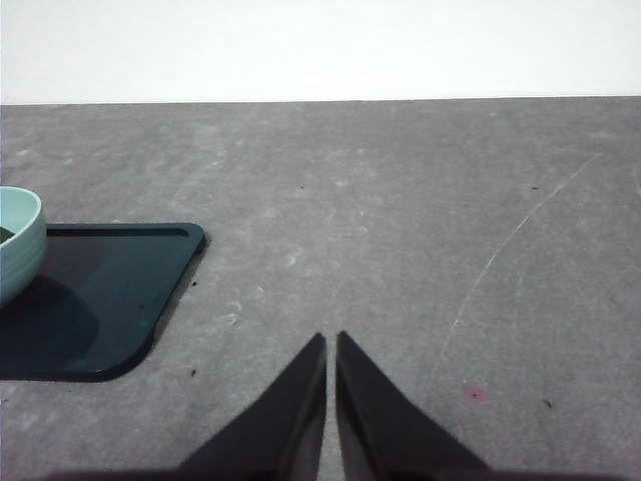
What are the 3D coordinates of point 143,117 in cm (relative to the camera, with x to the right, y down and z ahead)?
(-26.7, -17.6, 65.6)

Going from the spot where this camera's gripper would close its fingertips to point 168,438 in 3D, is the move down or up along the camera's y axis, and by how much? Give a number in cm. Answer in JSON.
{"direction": "down", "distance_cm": 7.1}

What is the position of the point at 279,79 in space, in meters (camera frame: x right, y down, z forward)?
(-0.073, -0.241, 0.683)

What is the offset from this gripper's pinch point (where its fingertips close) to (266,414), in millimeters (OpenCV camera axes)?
(-12, 2, -42)

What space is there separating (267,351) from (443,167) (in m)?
0.298

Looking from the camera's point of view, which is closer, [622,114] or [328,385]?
[328,385]

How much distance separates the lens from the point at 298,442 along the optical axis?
0.079 m

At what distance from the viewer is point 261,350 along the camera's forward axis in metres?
0.276

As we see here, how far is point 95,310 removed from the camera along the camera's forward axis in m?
0.308

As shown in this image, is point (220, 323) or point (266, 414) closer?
point (266, 414)

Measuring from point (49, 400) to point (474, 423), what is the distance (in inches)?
9.06

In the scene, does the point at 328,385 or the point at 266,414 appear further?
the point at 328,385

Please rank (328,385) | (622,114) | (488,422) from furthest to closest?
1. (622,114)
2. (328,385)
3. (488,422)

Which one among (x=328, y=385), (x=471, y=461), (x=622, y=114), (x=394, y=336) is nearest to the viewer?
(x=471, y=461)

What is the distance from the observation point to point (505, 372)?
0.256m

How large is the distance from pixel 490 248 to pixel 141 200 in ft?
1.070

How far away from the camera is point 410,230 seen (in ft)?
1.256

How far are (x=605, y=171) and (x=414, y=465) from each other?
1.595ft

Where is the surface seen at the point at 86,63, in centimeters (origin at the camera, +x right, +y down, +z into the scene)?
(-37.0, -26.9, 69.4)

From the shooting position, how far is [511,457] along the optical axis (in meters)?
0.215

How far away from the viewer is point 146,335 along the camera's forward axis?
28.1 cm

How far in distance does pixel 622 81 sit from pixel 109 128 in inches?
28.52

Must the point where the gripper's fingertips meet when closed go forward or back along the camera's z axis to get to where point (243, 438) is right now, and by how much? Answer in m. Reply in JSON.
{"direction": "back", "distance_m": 0.049}

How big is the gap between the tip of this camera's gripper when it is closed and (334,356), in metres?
0.153

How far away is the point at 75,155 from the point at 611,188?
0.587 metres

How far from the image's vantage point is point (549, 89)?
660 mm

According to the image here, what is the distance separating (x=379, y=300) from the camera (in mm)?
311
